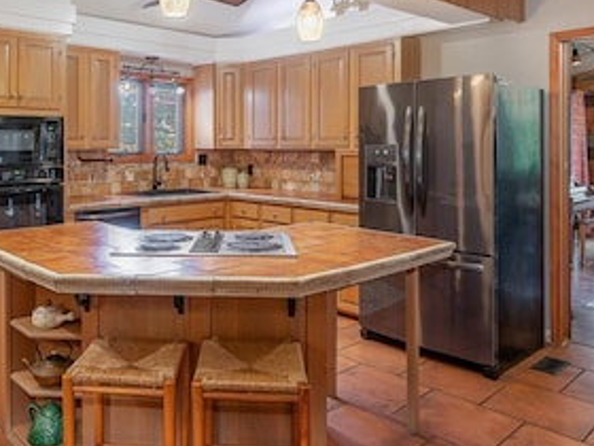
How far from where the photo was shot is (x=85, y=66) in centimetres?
439

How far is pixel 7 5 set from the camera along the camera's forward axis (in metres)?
3.46

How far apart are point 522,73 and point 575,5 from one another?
1.70 feet

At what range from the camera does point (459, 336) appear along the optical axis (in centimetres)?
371

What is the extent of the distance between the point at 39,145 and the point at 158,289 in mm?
2472

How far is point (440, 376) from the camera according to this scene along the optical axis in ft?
11.8

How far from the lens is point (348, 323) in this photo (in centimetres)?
456

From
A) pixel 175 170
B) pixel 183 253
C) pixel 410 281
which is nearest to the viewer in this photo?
pixel 183 253

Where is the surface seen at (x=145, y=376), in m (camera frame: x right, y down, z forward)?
(-0.51, 0.49, 1.84)

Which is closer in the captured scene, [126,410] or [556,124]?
[126,410]

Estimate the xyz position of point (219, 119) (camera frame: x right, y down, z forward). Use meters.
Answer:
(-0.82, -1.07, 5.61)

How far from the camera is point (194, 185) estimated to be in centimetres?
586

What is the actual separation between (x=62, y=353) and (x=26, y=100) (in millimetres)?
2115

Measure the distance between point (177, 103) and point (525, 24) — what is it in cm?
328

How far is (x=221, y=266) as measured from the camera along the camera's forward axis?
206cm

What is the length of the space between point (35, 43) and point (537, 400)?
12.5 feet

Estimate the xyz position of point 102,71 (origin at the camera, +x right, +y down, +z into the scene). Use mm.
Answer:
(-1688, -1314, 4516)

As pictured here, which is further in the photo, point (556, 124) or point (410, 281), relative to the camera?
point (556, 124)

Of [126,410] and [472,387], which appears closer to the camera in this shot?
[126,410]

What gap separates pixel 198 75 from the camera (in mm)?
5658

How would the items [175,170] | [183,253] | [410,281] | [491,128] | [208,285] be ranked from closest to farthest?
[208,285] < [183,253] < [410,281] < [491,128] < [175,170]

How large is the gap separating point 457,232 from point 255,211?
201cm

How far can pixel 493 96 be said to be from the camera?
134 inches
